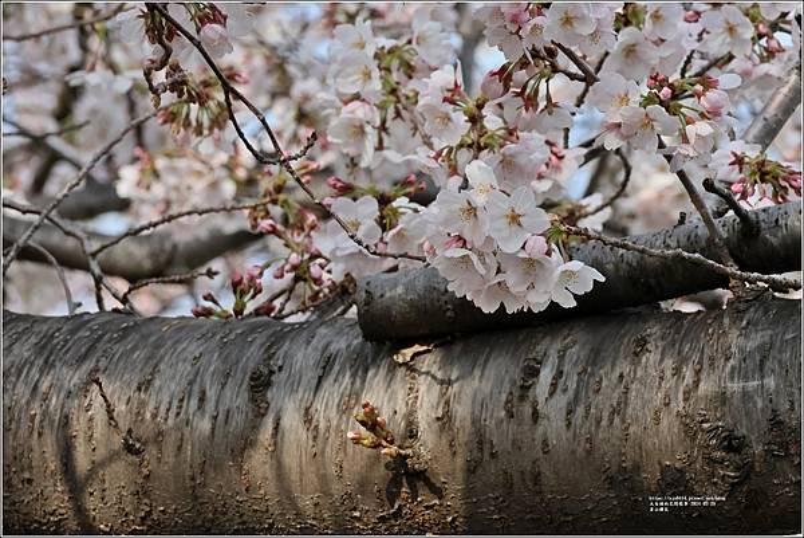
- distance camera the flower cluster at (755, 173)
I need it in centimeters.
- 93.2 centimeters
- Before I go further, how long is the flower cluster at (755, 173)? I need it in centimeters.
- 5.3 centimeters
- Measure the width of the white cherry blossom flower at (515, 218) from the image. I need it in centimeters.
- 3.2 centimeters
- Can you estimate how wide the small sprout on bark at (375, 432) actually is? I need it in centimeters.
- 1.8 centimeters
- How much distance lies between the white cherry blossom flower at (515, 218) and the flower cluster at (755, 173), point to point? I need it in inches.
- 7.1 inches
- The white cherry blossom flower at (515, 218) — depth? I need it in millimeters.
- 823 millimeters
